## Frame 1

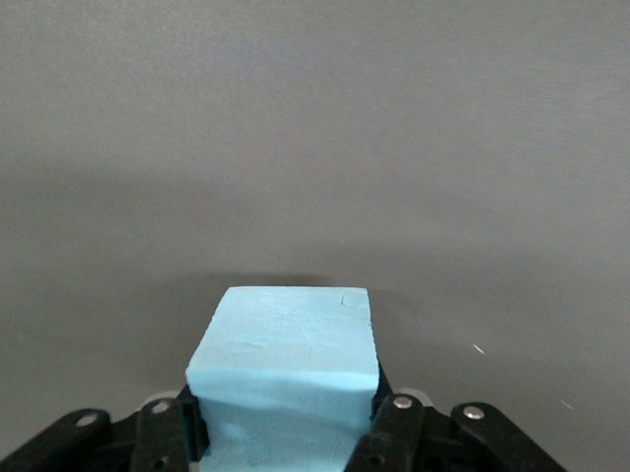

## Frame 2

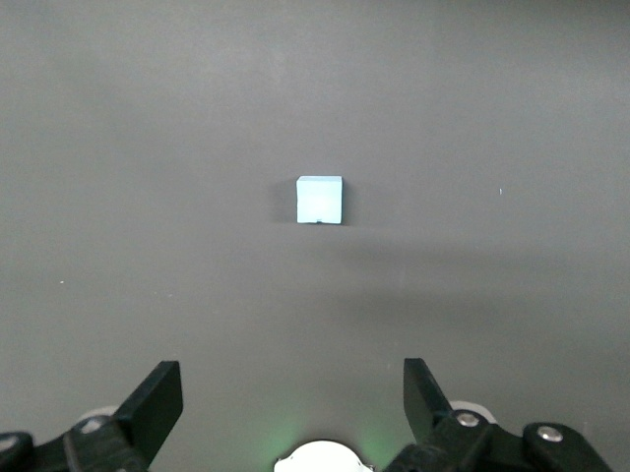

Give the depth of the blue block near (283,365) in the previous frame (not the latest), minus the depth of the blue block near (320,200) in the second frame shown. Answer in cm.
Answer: -39.9 cm.
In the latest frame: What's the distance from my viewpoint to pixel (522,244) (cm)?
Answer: Around 58.6 cm.
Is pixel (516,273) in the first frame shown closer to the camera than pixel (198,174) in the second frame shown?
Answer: Yep.
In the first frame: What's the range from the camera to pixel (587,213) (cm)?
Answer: Around 18.9 cm.
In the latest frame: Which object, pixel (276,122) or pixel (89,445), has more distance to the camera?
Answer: Pixel (276,122).
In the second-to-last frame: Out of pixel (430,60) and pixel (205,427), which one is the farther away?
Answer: Pixel (430,60).
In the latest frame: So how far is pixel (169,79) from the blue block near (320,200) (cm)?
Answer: Around 28.3 cm.
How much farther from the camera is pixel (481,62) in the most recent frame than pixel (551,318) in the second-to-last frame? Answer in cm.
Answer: 32.1 cm.
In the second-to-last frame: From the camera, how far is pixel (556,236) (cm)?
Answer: Around 19.2 cm.
